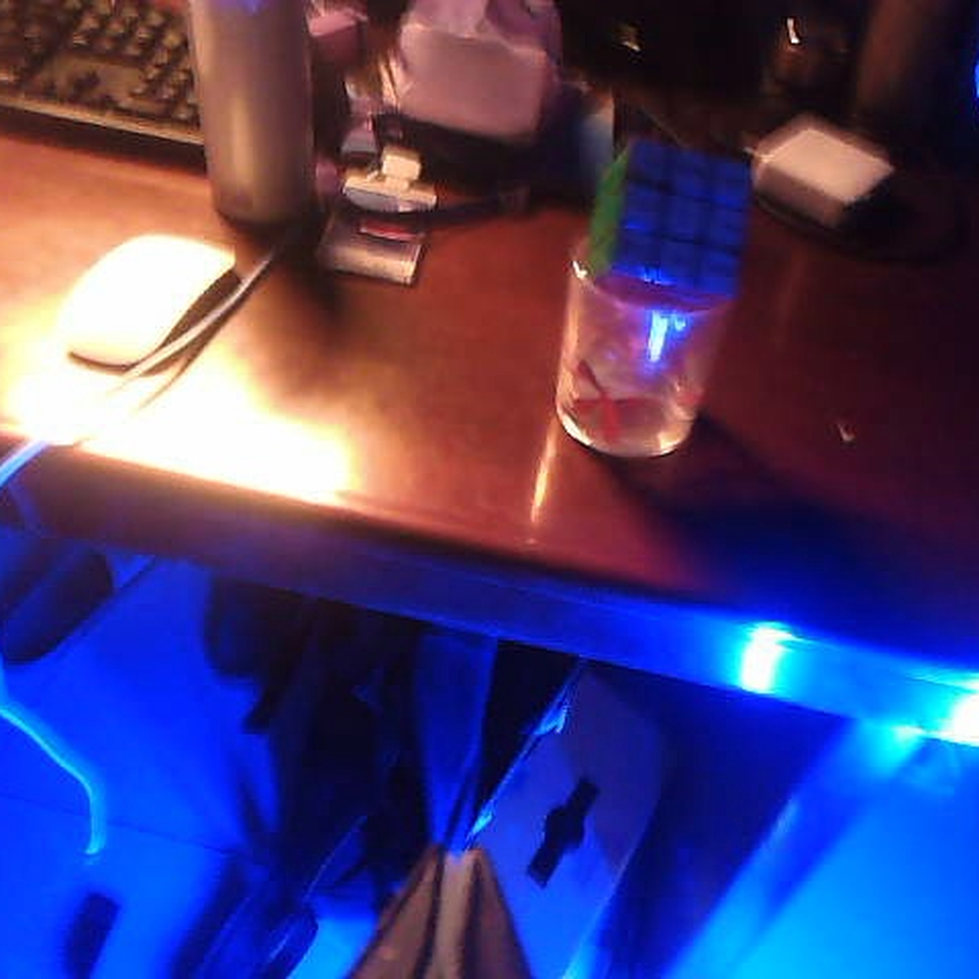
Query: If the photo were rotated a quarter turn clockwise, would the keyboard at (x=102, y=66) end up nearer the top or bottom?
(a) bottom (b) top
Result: b
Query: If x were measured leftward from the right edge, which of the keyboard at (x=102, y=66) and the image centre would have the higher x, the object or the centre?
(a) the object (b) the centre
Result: a
